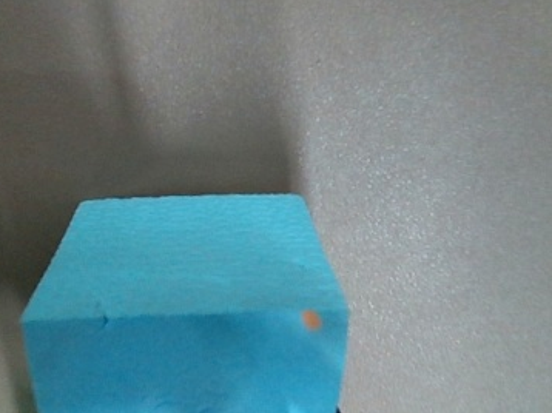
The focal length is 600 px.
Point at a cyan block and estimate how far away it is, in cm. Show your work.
Position in the image: (185, 319)
Endpoints: (30, 365), (343, 365)
Span in the image = 343 - 30 = 313 px
Physical span ~ 5.7 cm
Distance = focal length * physical span / span in the image = 600 * 5.7 / 313 = 10.9 cm
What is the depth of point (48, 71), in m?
0.155
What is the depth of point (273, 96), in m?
0.161
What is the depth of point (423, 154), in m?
0.168
